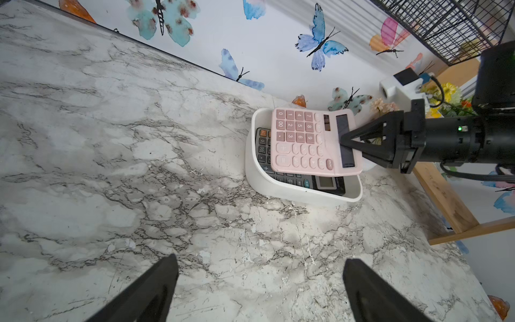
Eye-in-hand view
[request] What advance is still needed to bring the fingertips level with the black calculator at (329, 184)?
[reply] 22.0 cm
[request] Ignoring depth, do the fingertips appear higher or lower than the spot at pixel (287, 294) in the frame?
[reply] Higher
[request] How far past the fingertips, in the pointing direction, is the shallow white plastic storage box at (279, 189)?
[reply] 18.2 cm
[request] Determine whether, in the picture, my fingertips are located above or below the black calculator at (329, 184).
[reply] Below
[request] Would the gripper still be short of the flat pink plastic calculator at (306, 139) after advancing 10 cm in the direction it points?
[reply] Yep
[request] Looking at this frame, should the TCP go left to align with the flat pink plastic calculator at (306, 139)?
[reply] Nope
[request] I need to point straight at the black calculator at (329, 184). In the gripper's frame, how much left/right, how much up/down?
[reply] Right 12.9 cm, down 9.5 cm
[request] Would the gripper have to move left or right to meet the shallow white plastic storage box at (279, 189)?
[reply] Right
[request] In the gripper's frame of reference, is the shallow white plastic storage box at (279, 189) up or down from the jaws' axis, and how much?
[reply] Down 8.0 cm
